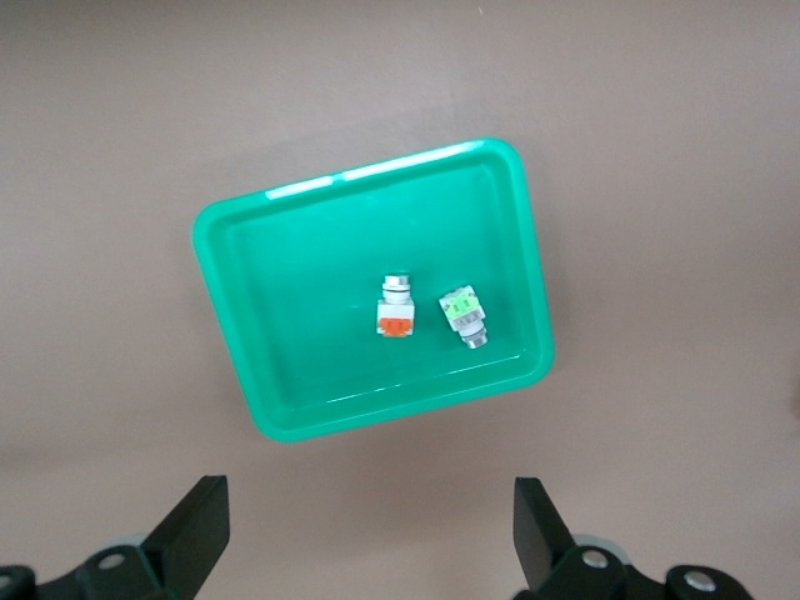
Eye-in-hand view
the green tray width (real): 33.1 centimeters
